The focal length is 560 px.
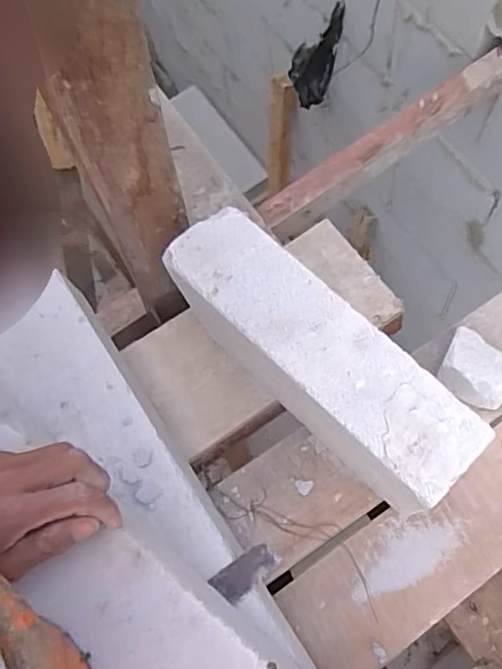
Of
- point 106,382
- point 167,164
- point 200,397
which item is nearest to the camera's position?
point 167,164

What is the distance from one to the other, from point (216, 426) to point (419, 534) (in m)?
0.245

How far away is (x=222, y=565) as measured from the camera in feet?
1.625

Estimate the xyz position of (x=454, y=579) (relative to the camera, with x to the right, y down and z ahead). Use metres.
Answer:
(0.209, 0.249, 0.529)

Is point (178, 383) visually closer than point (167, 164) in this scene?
No

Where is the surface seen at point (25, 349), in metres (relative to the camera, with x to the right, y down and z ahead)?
(-0.214, 0.020, 0.598)

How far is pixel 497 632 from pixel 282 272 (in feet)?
1.486

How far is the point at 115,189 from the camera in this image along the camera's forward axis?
513 millimetres

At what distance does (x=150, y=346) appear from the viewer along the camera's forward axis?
66.6 centimetres

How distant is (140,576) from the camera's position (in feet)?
1.419

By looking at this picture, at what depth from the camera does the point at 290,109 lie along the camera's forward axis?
1.718m

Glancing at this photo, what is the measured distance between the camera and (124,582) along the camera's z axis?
17.01 inches

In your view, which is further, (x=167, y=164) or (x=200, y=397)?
(x=200, y=397)

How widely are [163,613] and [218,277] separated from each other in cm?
25.7

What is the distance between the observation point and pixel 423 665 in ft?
6.748

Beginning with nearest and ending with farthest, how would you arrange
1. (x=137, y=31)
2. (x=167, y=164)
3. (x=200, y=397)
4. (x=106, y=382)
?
(x=137, y=31)
(x=167, y=164)
(x=106, y=382)
(x=200, y=397)

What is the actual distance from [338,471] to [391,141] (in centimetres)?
53.4

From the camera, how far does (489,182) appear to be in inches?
42.51

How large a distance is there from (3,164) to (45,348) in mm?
1764

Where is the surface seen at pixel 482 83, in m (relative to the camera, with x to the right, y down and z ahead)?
(0.377, -0.393, 0.874)

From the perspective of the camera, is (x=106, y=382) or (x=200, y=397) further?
(x=200, y=397)

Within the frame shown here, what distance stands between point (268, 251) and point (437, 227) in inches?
45.29

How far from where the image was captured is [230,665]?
1.303 ft
